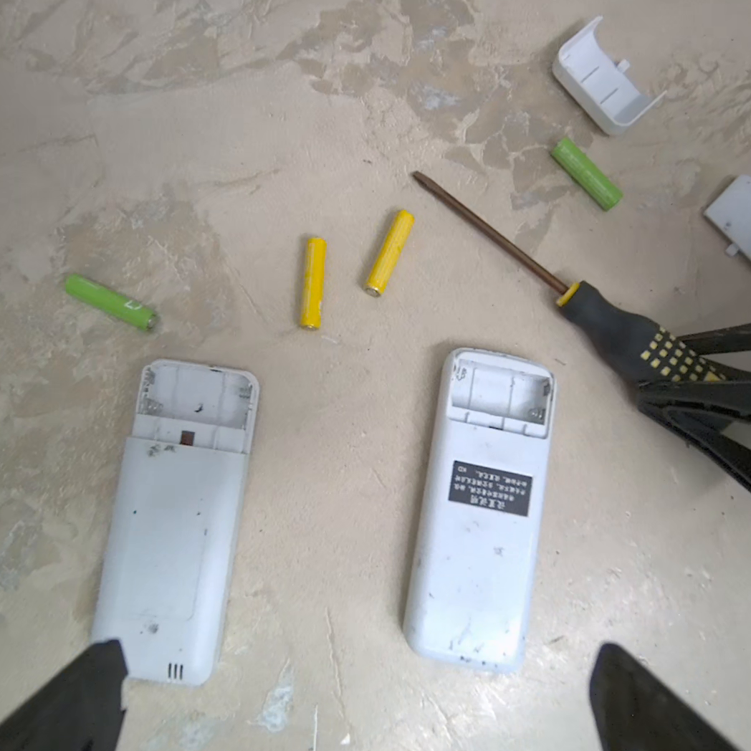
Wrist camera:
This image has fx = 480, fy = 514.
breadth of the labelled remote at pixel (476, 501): 0.054 m
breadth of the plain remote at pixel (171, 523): 0.054 m
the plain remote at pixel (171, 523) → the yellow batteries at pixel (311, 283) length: 0.121 m
